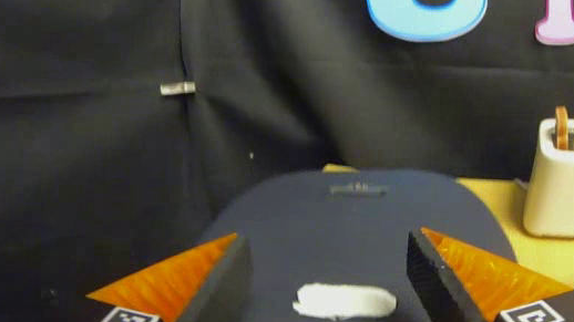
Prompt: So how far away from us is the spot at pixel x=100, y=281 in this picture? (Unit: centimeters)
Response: 86.8cm

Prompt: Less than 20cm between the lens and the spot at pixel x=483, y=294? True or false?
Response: true

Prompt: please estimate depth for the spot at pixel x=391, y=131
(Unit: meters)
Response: 0.843m

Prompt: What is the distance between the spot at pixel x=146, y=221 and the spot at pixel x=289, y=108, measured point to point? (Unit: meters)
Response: 0.562m

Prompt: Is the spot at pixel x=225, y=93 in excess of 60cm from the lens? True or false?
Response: true

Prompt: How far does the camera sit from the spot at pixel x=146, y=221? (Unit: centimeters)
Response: 97.9cm

